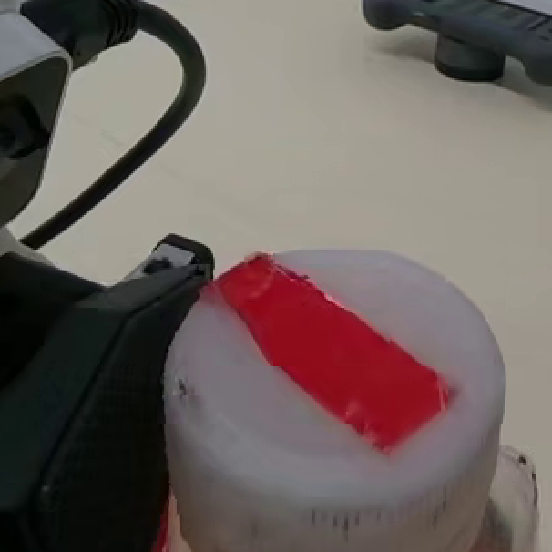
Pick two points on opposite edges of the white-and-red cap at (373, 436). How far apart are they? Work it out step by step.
Physical size ≈ 3.7 cm
Opposite edges: (168, 436), (498, 436)
Apparent size = 498 − 168 = 330 px
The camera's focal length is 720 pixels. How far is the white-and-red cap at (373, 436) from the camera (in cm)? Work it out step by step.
Distance from the camera = focal length × physical size ÷ apparent size = 720 × 3.7 ÷ 330 = 8.1 cm
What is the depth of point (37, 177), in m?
0.129
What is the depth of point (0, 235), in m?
0.135
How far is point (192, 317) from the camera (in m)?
0.082
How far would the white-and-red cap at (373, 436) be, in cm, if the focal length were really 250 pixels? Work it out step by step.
Distance from the camera = focal length × physical size ÷ apparent size = 250 × 3.7 ÷ 330 = 2.8 cm
